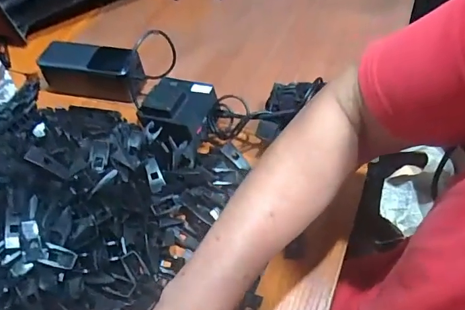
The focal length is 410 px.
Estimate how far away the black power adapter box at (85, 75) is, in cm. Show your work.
Endpoints: (37, 65), (146, 78)
Actual size ≈ 15.2 cm
Size in the image = sqrt((146 - 37)^2 + (78 - 65)^2) = 110 px
Depth = focal length * actual size / size in the image = 410 * 15.2 / 110 = 56.7 cm
